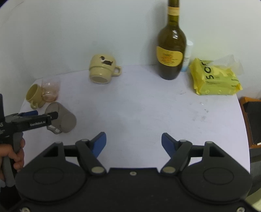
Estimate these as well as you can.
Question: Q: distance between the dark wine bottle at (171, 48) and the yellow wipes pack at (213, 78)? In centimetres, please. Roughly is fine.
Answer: ~15 cm

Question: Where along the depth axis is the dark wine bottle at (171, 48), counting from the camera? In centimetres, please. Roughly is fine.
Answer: ~28 cm

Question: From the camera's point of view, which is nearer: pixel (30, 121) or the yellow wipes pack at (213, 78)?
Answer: pixel (30, 121)

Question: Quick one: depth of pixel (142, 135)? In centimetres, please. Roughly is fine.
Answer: ~31 cm

